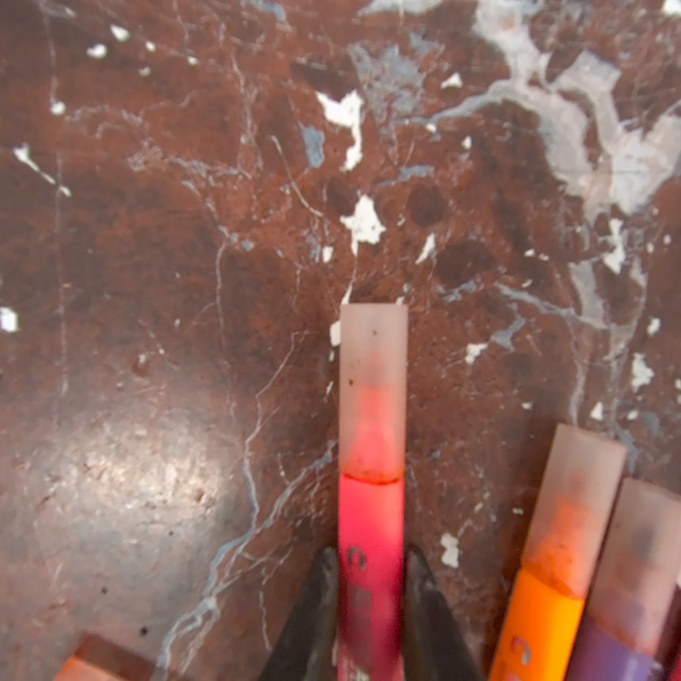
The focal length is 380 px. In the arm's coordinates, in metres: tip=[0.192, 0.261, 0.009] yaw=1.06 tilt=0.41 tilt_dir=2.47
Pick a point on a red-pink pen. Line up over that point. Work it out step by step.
Red-pink pen: at (371, 517)
Where the gripper would land: (360, 562)
Gap right in the image ≈ 0.002 m
Gap up in the image ≈ 0.016 m
Image right, in the arm's axes = (cos(yaw), sin(yaw)) = (cos(1.06), sin(1.06)) = (0.489, 0.872)
Image up, in the arm's axes = (-sin(yaw), cos(yaw)) = (-0.872, 0.489)
Move = gap right × image right + gap up × image up = 0.002 × (0.489, 0.872) + 0.016 × (-0.872, 0.489) = (-0.013, 0.010) m
Target = tip + move = (0.192, 0.261) + (-0.013, 0.010) = (0.179, 0.271) m
Distance to move = √((-0.013)² + 0.010²) = 0.016 m
Lined up before moving (within 0.02 m)? 0.016 < 0.02, so yes
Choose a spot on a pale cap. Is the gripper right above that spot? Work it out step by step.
Pale cap: at (374, 378)
Where the gripper would land: (360, 562)
Gap right in the image ≈ 0.003 m
Gap up in the image ≈ 0.044 m
Image right, in the arm's axes = (cos(yaw), sin(yaw)) = (cos(1.06), sin(1.06)) = (0.489, 0.872)
Image up, in the arm's axes = (-sin(yaw), cos(yaw)) = (-0.872, 0.489)
Move = gap right × image right + gap up × image up = 0.003 × (0.489, 0.872) + 0.044 × (-0.872, 0.489) = (-0.037, 0.024) m
Target = tip + move = (0.192, 0.261) + (-0.037, 0.024) = (0.155, 0.285) m
Distance to move = √((-0.037)² + 0.024²) = 0.044 m
Lined up (within 0.02 m)? 0.044 ≥ 0.02, so no
